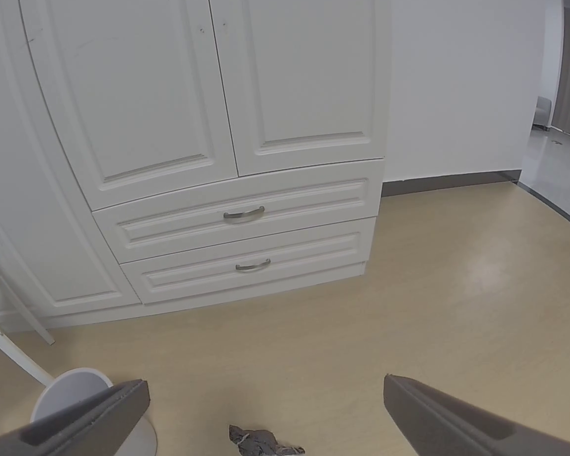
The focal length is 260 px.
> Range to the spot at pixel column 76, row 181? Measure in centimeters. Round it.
Roughly 51 centimeters from the viewpoint.
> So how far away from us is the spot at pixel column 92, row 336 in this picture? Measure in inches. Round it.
Its depth is about 29 inches.
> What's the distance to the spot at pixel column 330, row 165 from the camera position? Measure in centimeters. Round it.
Its depth is about 66 centimeters.
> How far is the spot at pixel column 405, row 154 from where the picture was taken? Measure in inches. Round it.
The camera is 53 inches from the spot at pixel column 405, row 154.
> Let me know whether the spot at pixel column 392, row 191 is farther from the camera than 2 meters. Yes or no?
No
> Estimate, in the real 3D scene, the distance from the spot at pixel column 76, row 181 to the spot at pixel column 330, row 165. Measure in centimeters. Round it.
My estimate is 65 centimeters.
